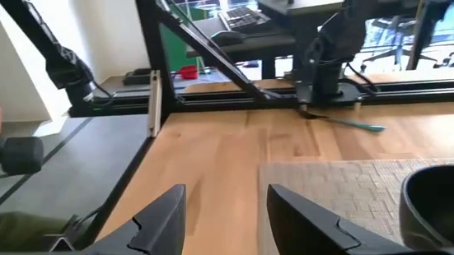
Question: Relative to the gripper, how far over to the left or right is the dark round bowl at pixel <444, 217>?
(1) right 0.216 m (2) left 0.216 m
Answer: 1

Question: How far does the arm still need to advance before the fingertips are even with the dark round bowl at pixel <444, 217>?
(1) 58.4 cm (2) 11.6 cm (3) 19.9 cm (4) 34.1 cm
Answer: 2

